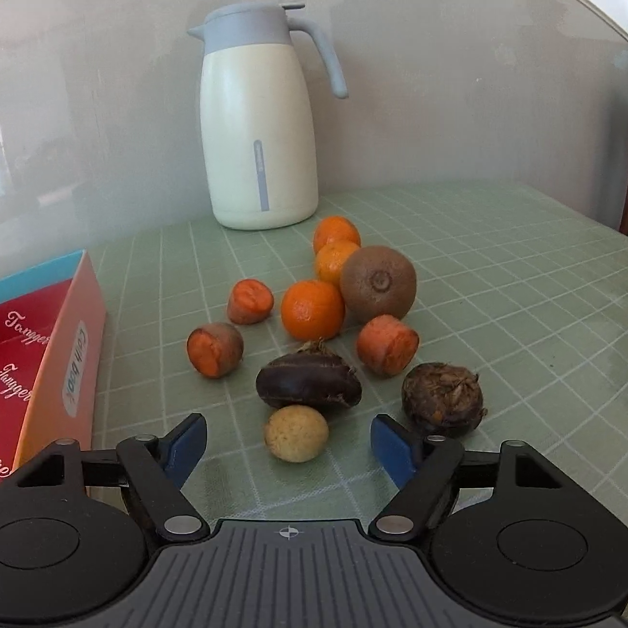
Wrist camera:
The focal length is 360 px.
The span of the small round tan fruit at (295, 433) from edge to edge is one inch.
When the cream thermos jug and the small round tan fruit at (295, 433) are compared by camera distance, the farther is the cream thermos jug.
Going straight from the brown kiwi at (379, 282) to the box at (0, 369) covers eleven inches.
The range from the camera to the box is nine inches.
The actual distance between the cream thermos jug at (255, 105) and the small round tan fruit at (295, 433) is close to thirteen inches.
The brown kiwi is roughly two inches across.
